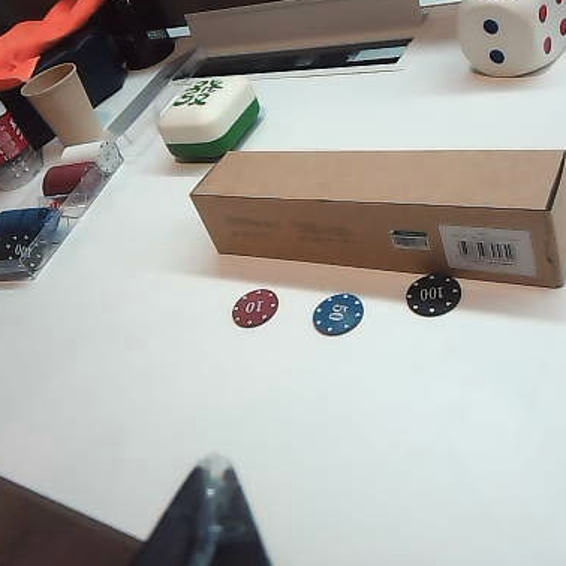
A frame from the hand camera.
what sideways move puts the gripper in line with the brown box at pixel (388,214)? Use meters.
right: 0.081 m
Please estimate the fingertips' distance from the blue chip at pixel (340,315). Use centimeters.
about 41.0 cm
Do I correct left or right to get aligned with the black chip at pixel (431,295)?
right
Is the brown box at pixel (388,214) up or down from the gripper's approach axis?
down
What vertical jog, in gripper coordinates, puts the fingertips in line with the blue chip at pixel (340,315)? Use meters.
down: 0.249 m
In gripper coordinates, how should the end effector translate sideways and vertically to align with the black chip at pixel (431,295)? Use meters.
right: 0.112 m, down: 0.226 m
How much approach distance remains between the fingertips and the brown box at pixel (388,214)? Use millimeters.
about 347 mm
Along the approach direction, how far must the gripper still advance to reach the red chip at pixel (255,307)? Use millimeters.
about 354 mm
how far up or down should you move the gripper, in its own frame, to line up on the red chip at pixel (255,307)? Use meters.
down: 0.269 m
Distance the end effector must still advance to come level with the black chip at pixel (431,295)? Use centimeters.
about 31.8 cm
